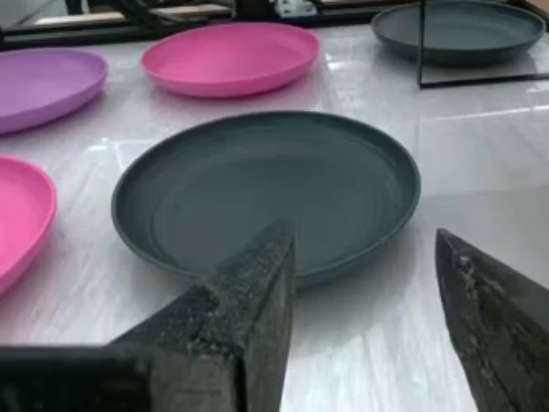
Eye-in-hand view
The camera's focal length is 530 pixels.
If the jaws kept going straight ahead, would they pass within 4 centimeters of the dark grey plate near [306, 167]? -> No.
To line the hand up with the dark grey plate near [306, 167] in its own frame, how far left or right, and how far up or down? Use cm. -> It's 1.0 centimeters to the left and 9.4 centimeters down.
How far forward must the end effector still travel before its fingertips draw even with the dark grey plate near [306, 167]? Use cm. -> I'd say 26.0 centimeters.
